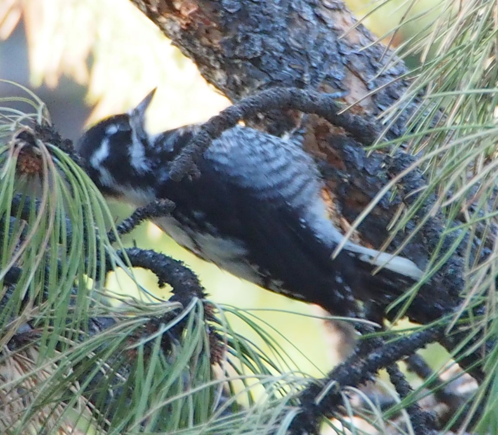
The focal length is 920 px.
Depth order question: does point 271,38 come after point 129,344 going away from the camera?
[a] Yes [b] No
a
What depth does the camera see the black and white woodpecker seen at 244,210 at?
[a] 425 cm [b] 102 cm [c] 50 cm [d] 208 cm
c
Find the distance between point 253,153 and the camera.
[a] 34 cm [b] 16 cm [c] 50 cm [d] 23 cm
c
Looking at this photo, what's the depth of point 269,224?
[a] 13 cm [b] 20 cm [c] 49 cm [d] 32 cm
c
how far between the black and white woodpecker seen at 244,210 and point 253,153
[a] 3 cm [b] 5 cm
a
